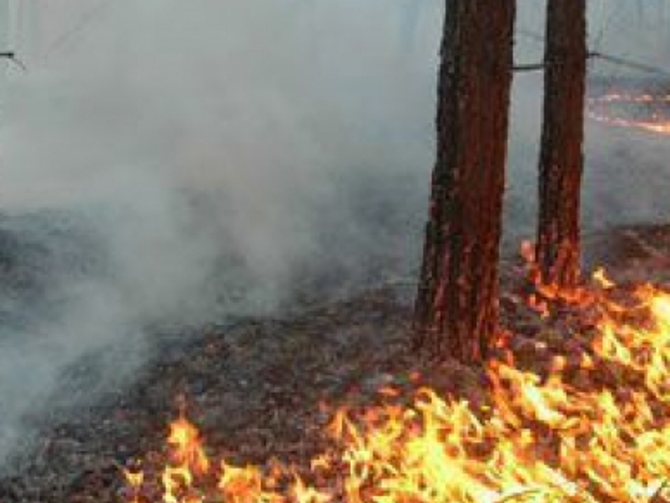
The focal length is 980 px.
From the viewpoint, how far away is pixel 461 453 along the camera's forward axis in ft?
17.2

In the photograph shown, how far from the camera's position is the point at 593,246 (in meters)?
8.67

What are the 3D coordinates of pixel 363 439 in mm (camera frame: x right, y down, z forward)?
(158, 1032, 5398)

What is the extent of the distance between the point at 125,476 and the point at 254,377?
52.4 inches

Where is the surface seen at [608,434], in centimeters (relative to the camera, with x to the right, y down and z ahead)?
(153, 102, 547)

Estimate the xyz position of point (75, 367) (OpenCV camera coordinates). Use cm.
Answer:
(-172, 77, 657)

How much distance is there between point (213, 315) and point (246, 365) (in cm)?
102

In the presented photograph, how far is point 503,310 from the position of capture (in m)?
7.23

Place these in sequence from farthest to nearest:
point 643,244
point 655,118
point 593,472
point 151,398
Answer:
point 655,118
point 643,244
point 151,398
point 593,472

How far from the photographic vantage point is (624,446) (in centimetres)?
538

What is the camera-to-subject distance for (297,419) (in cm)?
581

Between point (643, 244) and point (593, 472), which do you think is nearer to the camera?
point (593, 472)

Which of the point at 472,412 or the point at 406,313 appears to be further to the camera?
the point at 406,313

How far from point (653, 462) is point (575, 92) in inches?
129

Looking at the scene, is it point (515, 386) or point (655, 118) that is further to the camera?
point (655, 118)

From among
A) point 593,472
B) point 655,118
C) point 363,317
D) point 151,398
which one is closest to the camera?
point 593,472

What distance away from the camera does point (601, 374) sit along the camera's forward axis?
6193mm

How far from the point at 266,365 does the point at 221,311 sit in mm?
1140

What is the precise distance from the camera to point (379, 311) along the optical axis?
7.36m

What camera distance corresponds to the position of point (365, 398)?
5934 mm

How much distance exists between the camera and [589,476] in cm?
510

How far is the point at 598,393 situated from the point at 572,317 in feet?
3.95

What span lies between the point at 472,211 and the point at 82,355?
9.24 ft
